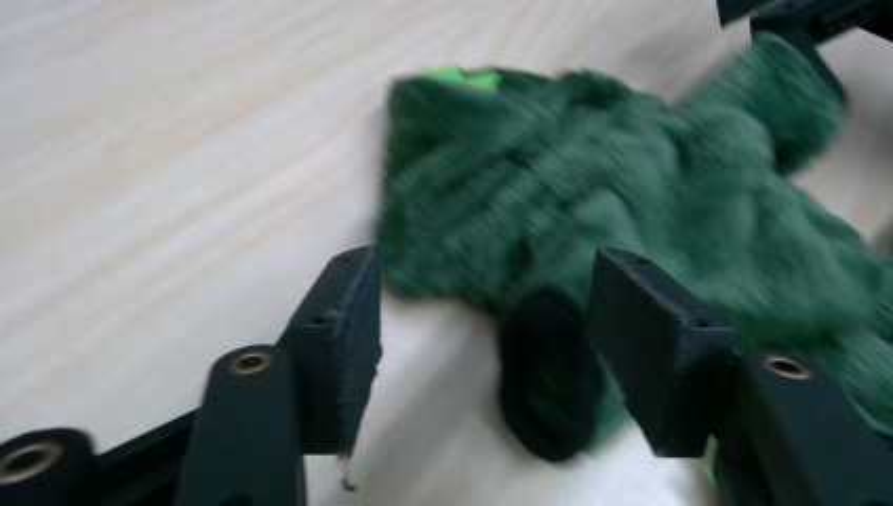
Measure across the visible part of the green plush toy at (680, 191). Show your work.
Physical size ≈ 15.8 cm
Edges: (388, 109), (864, 244)
Size in the image = √((864 - 388)² + (244 - 109)²) = 495 px
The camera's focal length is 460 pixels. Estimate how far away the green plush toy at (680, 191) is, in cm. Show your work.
Distance = focal length · physical size / size in the image = 460 · 15.8 / 495 = 14.7 cm
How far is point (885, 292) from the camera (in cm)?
11.6
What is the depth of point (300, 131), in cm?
20.1
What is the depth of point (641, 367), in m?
0.076
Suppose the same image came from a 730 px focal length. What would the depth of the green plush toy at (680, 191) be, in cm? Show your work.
Distance = focal length · physical size / size in the image = 730 · 15.8 / 495 = 23.3 cm
